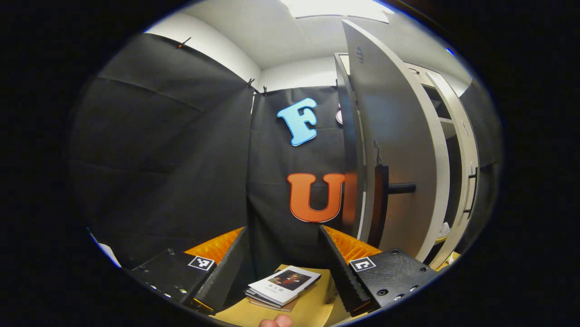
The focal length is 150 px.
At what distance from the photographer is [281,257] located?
2.358ft

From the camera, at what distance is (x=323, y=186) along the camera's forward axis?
733 mm

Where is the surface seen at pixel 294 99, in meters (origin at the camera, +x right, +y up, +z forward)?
(0.036, 0.519, 0.941)

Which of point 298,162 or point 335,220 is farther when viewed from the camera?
point 298,162

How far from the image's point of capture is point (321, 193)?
2.391 ft

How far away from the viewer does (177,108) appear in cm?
44.5

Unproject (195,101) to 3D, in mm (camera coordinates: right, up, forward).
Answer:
(-452, 339, 524)

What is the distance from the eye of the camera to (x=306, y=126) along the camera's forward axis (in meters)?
0.864

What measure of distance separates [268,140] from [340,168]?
1.534 ft

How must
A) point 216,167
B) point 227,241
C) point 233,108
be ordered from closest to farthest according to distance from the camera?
1. point 227,241
2. point 216,167
3. point 233,108

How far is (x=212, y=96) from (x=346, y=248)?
0.843m

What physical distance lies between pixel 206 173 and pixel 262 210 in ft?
1.288

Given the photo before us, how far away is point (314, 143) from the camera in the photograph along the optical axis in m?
0.821

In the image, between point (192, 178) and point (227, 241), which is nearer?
point (227, 241)

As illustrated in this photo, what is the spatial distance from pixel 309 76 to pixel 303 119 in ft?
3.152

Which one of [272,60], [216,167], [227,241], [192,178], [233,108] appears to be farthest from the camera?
[272,60]

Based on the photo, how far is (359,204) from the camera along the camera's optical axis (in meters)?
0.299

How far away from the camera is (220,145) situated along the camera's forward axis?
2.227ft

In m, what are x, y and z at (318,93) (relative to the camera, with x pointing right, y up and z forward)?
(0.198, 0.557, 0.900)

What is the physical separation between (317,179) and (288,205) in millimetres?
227

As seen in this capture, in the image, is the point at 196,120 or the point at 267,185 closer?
the point at 196,120

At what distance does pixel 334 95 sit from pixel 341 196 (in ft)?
2.426

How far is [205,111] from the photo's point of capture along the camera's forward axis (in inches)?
23.15
